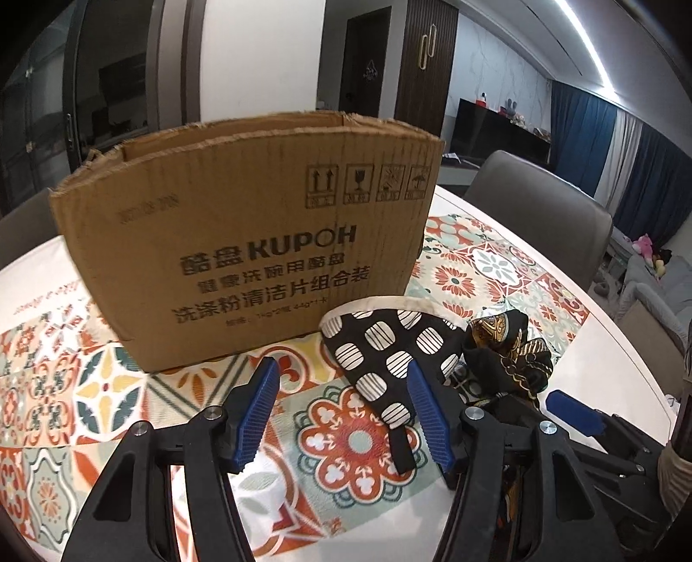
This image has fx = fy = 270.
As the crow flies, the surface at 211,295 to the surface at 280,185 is 7 cm.
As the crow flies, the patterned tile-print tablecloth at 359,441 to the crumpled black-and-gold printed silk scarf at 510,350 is 12 cm.
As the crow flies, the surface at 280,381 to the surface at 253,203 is 12 cm.
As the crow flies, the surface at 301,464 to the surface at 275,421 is 3 cm.
